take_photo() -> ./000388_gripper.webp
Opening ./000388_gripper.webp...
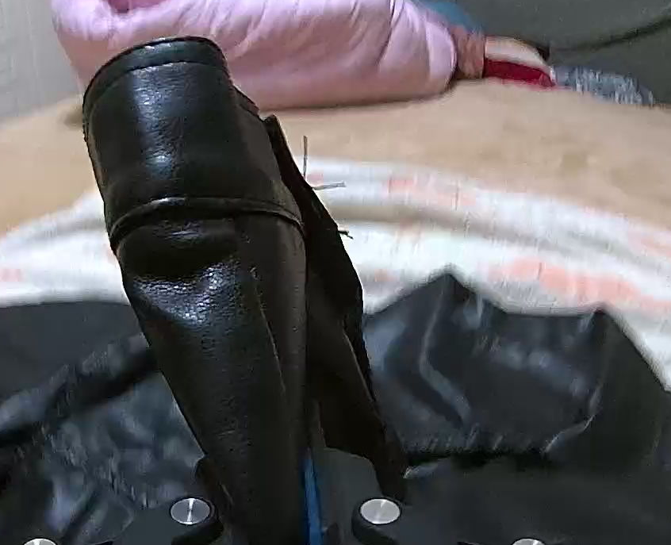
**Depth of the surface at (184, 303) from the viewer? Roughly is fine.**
8 cm

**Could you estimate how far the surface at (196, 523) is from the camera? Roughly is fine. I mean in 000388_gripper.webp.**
7 cm

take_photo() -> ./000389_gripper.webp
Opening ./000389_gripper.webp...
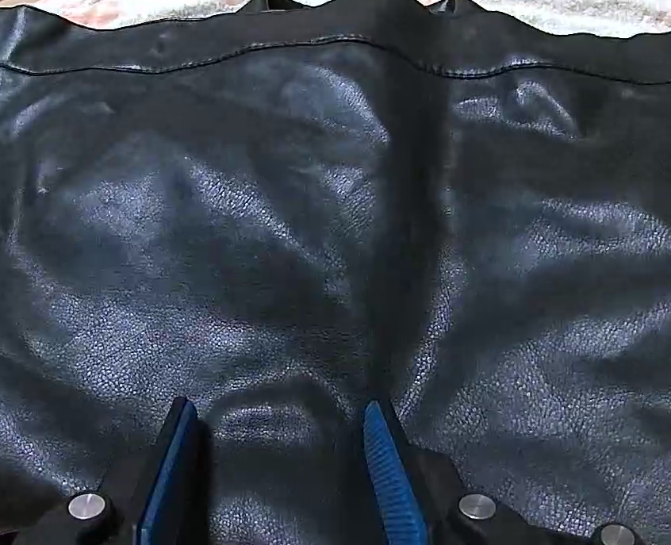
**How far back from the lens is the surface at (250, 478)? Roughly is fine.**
10 cm

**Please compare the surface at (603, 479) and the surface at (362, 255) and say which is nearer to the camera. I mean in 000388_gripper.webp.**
the surface at (603, 479)

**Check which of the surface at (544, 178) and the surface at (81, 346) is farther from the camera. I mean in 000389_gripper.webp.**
the surface at (544, 178)

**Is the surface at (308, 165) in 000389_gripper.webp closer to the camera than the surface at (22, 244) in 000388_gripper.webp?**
yes

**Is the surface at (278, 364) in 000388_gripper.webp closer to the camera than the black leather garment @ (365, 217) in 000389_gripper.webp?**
yes

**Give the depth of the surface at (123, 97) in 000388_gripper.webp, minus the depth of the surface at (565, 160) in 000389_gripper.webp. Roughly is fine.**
-7 cm

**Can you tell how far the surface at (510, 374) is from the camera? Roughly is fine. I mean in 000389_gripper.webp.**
11 cm

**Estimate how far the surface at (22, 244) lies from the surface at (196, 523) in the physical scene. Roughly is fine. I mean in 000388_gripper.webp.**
46 cm

